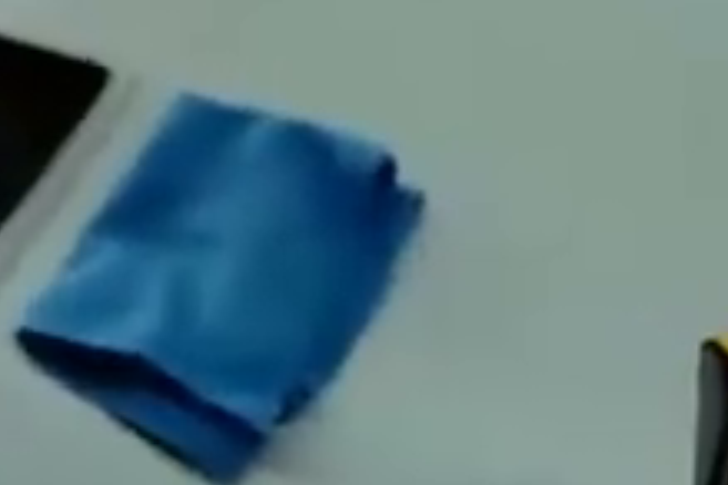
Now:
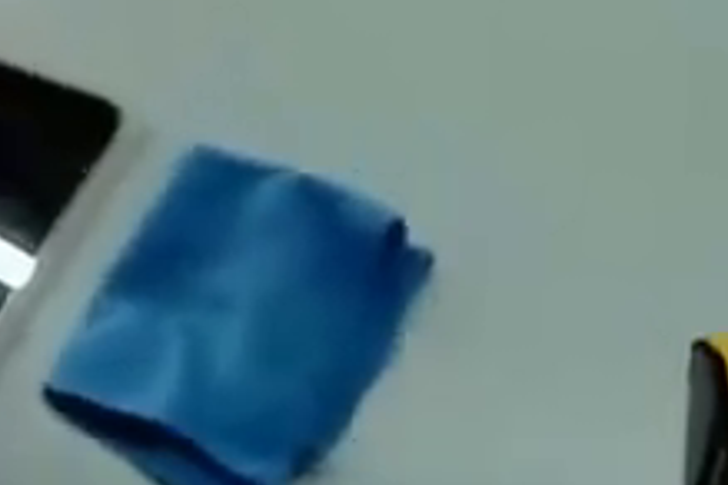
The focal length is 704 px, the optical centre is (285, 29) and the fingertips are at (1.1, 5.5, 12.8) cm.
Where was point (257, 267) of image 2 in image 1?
[246, 205]
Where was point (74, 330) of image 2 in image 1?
[55, 272]
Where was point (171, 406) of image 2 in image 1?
[153, 341]
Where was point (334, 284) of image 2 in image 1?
[326, 223]
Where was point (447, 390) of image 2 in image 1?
[444, 341]
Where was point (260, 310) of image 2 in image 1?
[250, 247]
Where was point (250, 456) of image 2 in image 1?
[239, 391]
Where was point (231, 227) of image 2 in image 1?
[218, 169]
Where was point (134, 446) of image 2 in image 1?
[113, 389]
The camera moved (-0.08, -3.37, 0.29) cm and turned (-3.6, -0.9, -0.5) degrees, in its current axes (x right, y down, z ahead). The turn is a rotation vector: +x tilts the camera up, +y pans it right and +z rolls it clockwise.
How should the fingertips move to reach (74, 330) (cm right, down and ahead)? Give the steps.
Same point in image 1: (55, 272)
Lens distortion: too large to triangulate
Depth ≈ 21.6 cm
Right of the camera ≈ -7.2 cm
Down from the camera ≈ 10.2 cm
From the fingertips = (right, down, depth) - fingertips = (-7.2, 10.2, 21.6) - (1.1, 5.5, 12.8) = (-8.3, 4.7, 8.8) cm
Is that point where the fingertips would close? no
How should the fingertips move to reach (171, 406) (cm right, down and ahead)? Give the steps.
Same point in image 1: (153, 341)
Lens distortion: too large to triangulate
Depth ≈ 17.3 cm
Right of the camera ≈ -3.2 cm
Down from the camera ≈ 10.5 cm
From the fingertips = (right, down, depth) - fingertips = (-3.2, 10.5, 17.3) - (1.1, 5.5, 12.8) = (-4.3, 5.0, 4.5) cm
Is that point where the fingertips would close? no
